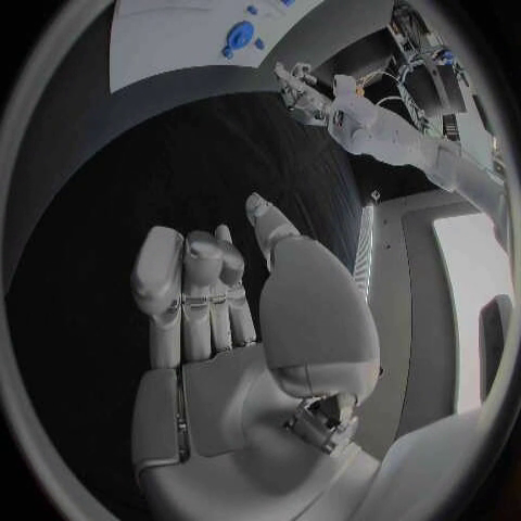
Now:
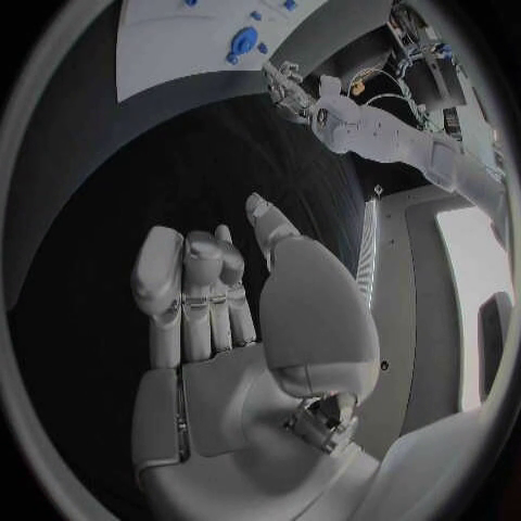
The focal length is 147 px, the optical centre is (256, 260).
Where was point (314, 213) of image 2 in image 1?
[310, 215]
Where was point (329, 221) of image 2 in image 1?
[326, 225]
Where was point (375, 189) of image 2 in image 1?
[372, 194]
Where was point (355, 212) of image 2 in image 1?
[352, 216]
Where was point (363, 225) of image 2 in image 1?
[359, 229]
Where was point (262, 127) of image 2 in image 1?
[260, 127]
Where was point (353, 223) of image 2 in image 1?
[350, 227]
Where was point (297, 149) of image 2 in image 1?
[296, 151]
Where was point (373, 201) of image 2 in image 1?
[370, 206]
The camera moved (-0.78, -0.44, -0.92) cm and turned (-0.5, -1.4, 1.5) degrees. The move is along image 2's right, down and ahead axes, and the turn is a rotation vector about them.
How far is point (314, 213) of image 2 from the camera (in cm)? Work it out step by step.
In image 1: (310, 215)
Lens distortion: too large to triangulate
Depth ≈ 109.2 cm
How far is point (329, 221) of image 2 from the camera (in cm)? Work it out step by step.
In image 1: (326, 225)
Lens distortion: too large to triangulate
Depth ≈ 123.8 cm
